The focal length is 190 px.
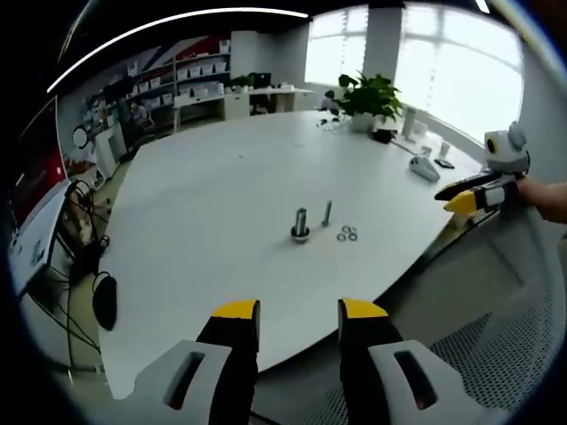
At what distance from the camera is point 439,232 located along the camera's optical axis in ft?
1.187

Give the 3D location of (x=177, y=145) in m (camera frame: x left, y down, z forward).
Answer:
(0.513, -0.319, 0.767)

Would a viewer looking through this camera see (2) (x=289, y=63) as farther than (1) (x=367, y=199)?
Yes

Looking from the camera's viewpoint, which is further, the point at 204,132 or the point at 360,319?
the point at 204,132

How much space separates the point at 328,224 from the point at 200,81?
17.795 ft

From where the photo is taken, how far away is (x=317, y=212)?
0.415m

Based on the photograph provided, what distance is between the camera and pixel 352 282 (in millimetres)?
284

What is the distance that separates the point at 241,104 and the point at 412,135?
2508mm

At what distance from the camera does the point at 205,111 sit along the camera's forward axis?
4367 mm

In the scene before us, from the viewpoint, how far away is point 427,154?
0.763 m

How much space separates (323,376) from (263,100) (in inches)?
175.02

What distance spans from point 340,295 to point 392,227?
21.6 centimetres

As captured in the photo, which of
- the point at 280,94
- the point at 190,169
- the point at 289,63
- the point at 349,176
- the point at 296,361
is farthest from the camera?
the point at 289,63

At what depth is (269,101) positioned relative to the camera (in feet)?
12.064

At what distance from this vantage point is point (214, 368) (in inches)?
1.75

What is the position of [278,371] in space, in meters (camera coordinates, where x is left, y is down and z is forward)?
(0.012, 0.214, 0.188)

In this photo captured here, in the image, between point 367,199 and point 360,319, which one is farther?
point 367,199

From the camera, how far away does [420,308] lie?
0.229 metres

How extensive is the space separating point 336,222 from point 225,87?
3.534m

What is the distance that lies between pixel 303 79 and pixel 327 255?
463.1 cm

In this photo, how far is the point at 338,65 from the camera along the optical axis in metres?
2.760

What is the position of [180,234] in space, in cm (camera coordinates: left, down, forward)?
(22.1, 4.5, 36.2)

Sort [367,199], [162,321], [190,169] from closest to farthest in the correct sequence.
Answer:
[162,321] < [367,199] < [190,169]
